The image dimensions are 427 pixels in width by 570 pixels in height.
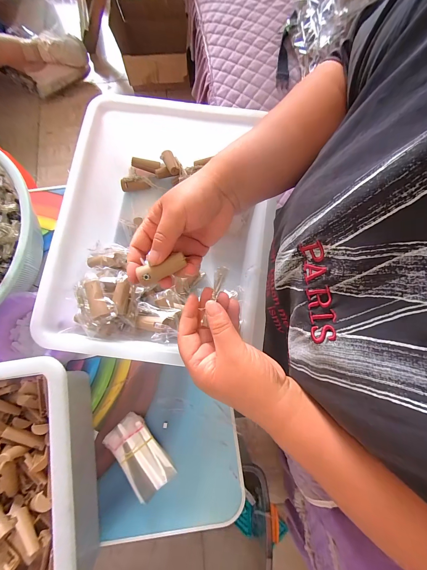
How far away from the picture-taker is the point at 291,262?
0.23 meters

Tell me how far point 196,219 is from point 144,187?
0.26m

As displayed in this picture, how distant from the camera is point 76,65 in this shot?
1027 millimetres

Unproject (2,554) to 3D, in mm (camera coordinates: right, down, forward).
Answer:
(-239, 305, 270)

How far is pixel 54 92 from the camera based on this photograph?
41.15 inches

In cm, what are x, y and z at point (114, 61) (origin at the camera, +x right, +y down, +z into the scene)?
(-56.5, -127.9, 136.4)

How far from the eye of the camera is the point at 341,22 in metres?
0.38

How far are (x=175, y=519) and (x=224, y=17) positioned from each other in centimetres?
107.4

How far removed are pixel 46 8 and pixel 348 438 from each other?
2.15 metres

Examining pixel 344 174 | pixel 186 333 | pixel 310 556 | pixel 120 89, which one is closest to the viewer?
pixel 344 174

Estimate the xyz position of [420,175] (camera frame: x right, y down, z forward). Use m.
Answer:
(0.120, -0.063, 0.138)

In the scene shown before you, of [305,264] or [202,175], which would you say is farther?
[202,175]

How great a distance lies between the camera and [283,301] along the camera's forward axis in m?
0.26

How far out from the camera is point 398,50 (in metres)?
0.16

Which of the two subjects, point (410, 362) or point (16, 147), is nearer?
point (410, 362)

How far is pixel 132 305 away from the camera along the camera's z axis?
324mm

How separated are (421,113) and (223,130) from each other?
0.30m

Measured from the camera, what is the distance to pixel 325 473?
8.11 inches

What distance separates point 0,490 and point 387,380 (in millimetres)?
433

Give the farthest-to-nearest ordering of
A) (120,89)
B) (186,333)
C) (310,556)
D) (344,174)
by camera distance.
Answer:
(120,89) → (310,556) → (186,333) → (344,174)

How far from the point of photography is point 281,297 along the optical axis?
0.26 m

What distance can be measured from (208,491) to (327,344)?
327 mm

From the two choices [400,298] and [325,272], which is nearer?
[400,298]
